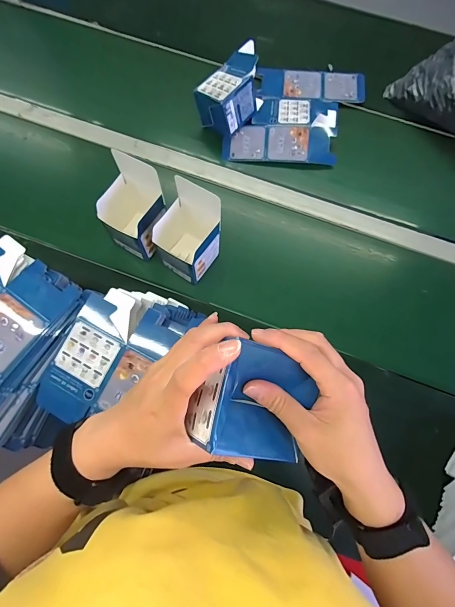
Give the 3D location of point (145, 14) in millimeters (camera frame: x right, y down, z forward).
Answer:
(-183, -645, 758)

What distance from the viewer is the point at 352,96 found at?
73.1 cm

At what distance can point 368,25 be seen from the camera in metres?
0.816

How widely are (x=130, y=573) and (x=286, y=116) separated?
76.5 centimetres

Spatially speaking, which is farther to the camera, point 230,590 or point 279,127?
point 279,127

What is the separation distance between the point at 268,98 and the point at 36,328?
650 millimetres

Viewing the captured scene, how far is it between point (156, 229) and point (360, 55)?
0.742 meters

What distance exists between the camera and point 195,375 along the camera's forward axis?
0.672ft

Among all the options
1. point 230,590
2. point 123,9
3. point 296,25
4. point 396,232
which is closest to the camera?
point 230,590

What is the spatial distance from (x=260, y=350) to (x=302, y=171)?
0.564 meters

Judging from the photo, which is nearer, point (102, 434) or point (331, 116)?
point (102, 434)

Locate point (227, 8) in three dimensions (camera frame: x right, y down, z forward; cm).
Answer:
(0.1, -68.0, 78.3)

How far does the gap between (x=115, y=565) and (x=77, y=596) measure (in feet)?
0.073

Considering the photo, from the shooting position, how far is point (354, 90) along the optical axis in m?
0.732

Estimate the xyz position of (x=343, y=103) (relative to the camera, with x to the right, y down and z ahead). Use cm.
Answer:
(24.9, -42.9, 72.7)

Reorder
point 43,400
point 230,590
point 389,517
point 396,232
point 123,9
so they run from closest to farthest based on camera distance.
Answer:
1. point 230,590
2. point 389,517
3. point 43,400
4. point 396,232
5. point 123,9

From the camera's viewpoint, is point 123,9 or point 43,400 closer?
point 43,400

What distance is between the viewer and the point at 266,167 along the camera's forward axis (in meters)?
0.708

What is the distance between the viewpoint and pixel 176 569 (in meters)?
0.204

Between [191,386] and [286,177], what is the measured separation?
60.7 centimetres

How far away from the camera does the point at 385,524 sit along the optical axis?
24.0 centimetres

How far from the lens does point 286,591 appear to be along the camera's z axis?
201mm

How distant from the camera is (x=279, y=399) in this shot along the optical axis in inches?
10.21
